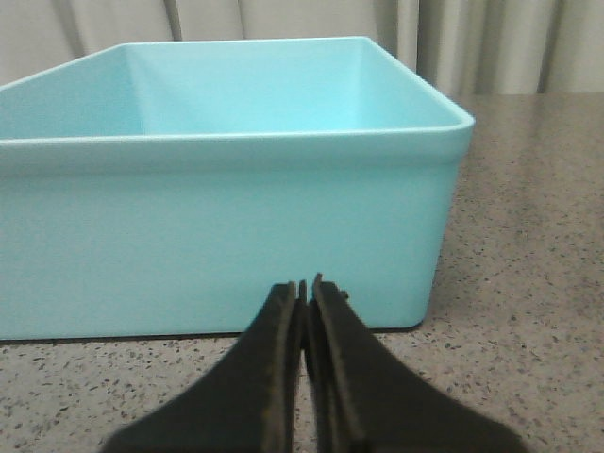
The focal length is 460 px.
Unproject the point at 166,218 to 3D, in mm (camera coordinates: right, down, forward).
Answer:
(-54, 5, 185)

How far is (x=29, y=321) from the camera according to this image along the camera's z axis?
212mm

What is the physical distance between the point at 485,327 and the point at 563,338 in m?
0.034

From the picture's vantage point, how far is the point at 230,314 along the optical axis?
21.2 cm

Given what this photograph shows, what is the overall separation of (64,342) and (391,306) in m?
0.155

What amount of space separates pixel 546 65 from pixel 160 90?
0.536 meters

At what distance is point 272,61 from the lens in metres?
0.454

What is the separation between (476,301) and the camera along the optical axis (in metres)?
0.240

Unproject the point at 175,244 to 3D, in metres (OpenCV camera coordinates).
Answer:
(-0.053, 0.016, 0.191)

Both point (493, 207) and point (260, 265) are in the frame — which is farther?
point (493, 207)

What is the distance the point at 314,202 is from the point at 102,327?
11.8cm

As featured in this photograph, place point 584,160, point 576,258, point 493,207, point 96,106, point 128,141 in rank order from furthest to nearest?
1. point 584,160
2. point 96,106
3. point 493,207
4. point 576,258
5. point 128,141

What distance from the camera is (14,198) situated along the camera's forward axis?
18.0 cm

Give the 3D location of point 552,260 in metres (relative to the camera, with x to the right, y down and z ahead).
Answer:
(0.146, 0.032, 0.273)

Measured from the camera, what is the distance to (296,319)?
108 mm

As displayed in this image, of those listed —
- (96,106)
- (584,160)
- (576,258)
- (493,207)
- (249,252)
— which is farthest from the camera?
(584,160)

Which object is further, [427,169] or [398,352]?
[398,352]

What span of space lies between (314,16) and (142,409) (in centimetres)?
55.2

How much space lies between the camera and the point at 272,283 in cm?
20.3

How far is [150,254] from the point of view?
0.194m

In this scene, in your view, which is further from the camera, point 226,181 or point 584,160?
point 584,160

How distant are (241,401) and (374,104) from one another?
33.5 centimetres

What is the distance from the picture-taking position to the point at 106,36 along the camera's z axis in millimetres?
640
